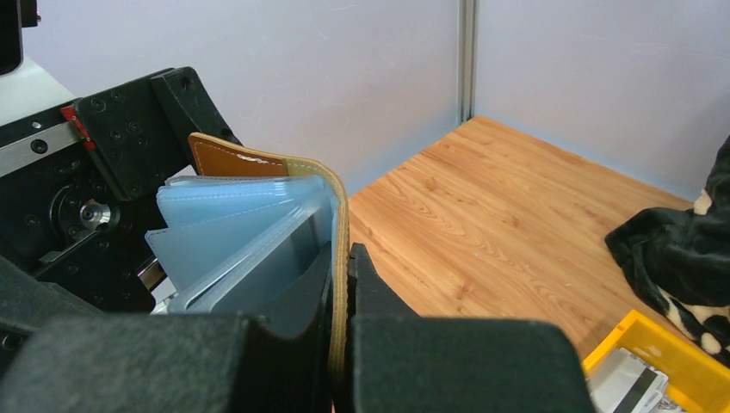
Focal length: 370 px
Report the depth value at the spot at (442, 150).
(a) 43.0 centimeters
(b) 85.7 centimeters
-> b
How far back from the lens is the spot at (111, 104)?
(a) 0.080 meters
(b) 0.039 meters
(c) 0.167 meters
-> c
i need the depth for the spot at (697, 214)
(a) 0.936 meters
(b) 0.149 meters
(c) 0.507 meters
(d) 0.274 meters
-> c
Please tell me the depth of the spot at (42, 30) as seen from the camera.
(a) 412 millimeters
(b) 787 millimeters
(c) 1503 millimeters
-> a
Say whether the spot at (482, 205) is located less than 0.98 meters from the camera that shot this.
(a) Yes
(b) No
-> a
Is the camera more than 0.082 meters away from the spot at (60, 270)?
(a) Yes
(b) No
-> a
